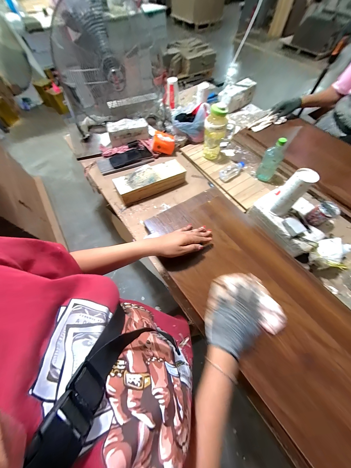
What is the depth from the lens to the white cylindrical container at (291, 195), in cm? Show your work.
Opposite edges: (313, 170), (272, 213)
Actual size parallel to the image plane ≈ 21.1 cm
Size in pixels = √((313 − 272)² + (213 − 170)²) = 59 px
Focal length ≈ 160 px
Depth = focal length × actual size / size in pixels = 160 × 21.1 / 59 = 57.2 cm
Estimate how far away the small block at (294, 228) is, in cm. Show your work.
Opposite edges: (286, 217), (301, 235)
Actual size parallel to the image plane ≈ 8.8 cm
Size in pixels = √((301 − 286)² + (235 − 217)²) = 23 px
Depth = focal length × actual size / size in pixels = 160 × 8.8 / 23 = 61.2 cm
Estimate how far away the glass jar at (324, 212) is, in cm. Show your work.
Opposite edges: (305, 221), (337, 206)
Actual size parallel to the image plane ≈ 12.9 cm
Size in pixels = √((337 − 305)² + (221 − 206)²) = 35 px
Depth = focal length × actual size / size in pixels = 160 × 12.9 / 35 = 59.0 cm
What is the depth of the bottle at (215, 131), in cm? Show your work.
Opposite edges: (221, 102), (208, 160)
Actual size parallel to the image plane ≈ 29.2 cm
Size in pixels = √((221 − 208)² + (160 − 102)²) = 59 px
Depth = focal length × actual size / size in pixels = 160 × 29.2 / 59 = 79.2 cm
